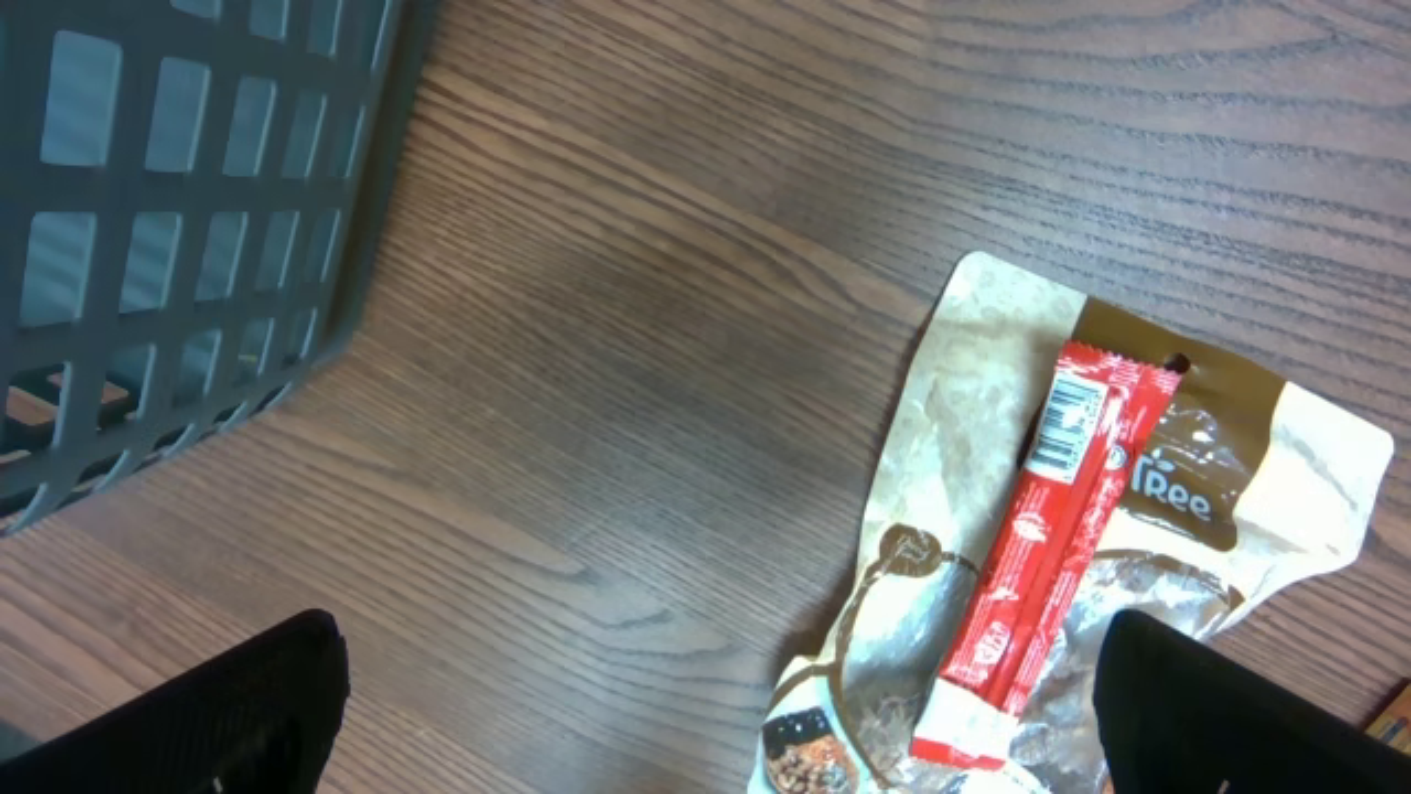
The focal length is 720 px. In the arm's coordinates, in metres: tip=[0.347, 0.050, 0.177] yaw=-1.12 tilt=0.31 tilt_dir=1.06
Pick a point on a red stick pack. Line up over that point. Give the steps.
Red stick pack: pixel (1110, 395)
Going straight down, the gripper lands at: (794, 393)
Offset right in the image: about 0.097 m
Offset up in the image: about 0.012 m
Image right, in the arm's axes = (cos(yaw), sin(yaw)) = (cos(-1.12), sin(-1.12)) = (0.436, -0.900)
Image up, in the arm's axes = (-sin(yaw), cos(yaw)) = (0.900, 0.436)
Move = offset right * image right + offset up * image up = 0.097 * (0.436, -0.900) + 0.012 * (0.900, 0.436) = (0.053, -0.082) m
Target = tip + move = (0.347, 0.050) + (0.053, -0.082) = (0.400, -0.032) m
Distance to move = sqrt(0.053^2 + (-0.082)^2) = 0.098 m
Lined up before moving (within 0.02 m)? 0.098 >= 0.02, so no
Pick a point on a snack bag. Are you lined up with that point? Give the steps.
Snack bag: pixel (1242, 514)
Going straight down, the gripper lands at: (794, 393)
Offset right in the image: about 0.146 m
Offset up in the image: about -0.029 m
Image right, in the arm's axes = (cos(yaw), sin(yaw)) = (cos(-1.12), sin(-1.12)) = (0.436, -0.900)
Image up, in the arm's axes = (-sin(yaw), cos(yaw)) = (0.900, 0.436)
Move = offset right * image right + offset up * image up = 0.146 * (0.436, -0.900) + (-0.029) * (0.900, 0.436) = (0.038, -0.144) m
Target = tip + move = (0.347, 0.050) + (0.038, -0.144) = (0.385, -0.094) m
Distance to move = sqrt(0.038^2 + (-0.144)^2) = 0.149 m
Lined up (within 0.02 m)? 0.149 >= 0.02, so no
